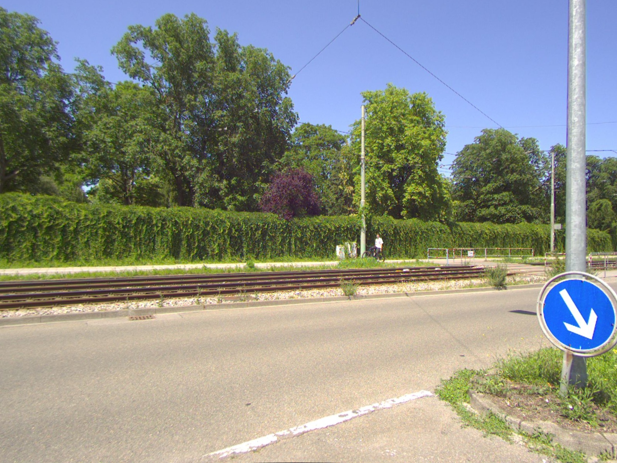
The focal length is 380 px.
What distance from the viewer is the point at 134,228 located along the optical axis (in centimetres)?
1910

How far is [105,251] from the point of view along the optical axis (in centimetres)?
1836

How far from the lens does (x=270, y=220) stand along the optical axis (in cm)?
2320

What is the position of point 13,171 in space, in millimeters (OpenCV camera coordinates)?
(-18979, -3665, 23943)

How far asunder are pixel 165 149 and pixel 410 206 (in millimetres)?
23581

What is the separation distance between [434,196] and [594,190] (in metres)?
40.8

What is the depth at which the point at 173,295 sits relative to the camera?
32.1 feet

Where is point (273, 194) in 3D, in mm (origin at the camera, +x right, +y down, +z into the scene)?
(-2309, -2300, 24700)

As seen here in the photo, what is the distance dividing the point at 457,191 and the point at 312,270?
4065cm

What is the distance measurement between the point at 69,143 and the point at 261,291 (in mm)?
21831

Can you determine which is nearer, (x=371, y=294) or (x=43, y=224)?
(x=371, y=294)

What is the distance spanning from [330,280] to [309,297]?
483cm

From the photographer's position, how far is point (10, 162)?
2406 cm

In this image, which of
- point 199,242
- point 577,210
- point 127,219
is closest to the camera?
point 127,219

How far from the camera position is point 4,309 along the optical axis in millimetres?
7640

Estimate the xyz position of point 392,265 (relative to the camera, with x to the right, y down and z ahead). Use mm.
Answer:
(4541, 1761, 20711)

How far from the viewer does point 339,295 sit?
32.3 ft

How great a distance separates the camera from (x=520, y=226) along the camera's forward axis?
38.5 m

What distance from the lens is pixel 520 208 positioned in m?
42.6

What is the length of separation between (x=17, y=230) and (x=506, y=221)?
38.5 metres

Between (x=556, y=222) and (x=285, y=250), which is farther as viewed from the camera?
(x=556, y=222)

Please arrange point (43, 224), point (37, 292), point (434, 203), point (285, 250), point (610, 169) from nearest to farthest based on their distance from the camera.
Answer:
point (37, 292)
point (43, 224)
point (285, 250)
point (434, 203)
point (610, 169)
